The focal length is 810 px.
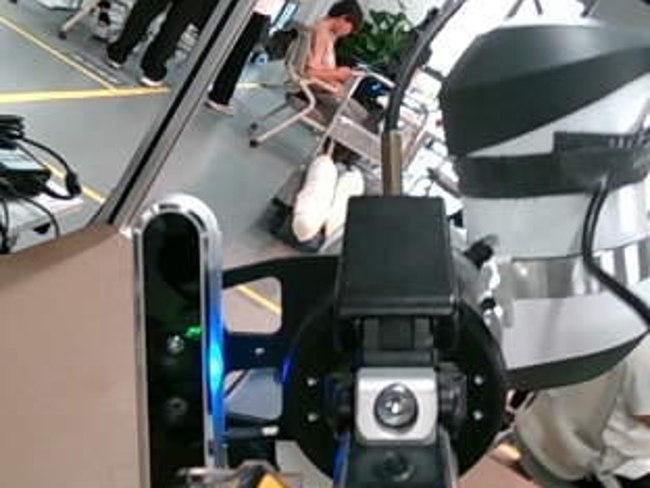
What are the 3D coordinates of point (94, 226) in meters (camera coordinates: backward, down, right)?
(-1.341, -0.029, -0.358)

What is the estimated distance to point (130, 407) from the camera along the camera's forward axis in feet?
3.121

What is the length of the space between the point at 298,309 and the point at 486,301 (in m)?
0.072

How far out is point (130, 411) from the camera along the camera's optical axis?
0.947 m

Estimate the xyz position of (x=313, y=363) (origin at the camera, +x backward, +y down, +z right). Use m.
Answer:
(-0.224, 0.033, -0.002)

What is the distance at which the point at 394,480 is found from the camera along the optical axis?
0.434 feet

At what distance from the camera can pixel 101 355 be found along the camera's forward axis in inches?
40.14

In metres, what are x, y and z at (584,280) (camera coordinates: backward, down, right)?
(-0.397, 0.019, 0.132)

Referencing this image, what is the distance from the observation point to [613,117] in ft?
1.275

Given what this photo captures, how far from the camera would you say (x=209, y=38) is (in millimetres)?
1243

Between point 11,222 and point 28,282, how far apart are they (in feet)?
0.505

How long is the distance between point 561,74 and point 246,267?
19.3cm

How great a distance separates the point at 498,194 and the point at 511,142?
0.092 ft

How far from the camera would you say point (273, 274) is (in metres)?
0.287

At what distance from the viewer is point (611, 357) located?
40.7 cm

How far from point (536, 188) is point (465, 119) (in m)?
0.052

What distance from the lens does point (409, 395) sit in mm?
148

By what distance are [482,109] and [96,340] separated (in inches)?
29.75
